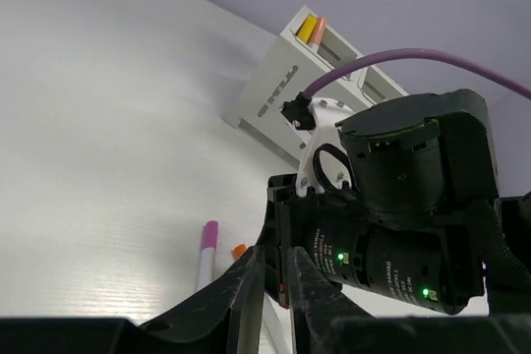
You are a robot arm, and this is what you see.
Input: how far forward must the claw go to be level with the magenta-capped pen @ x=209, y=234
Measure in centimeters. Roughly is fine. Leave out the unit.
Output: 13
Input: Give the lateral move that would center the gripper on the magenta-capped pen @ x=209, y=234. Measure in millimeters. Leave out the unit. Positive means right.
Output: -69
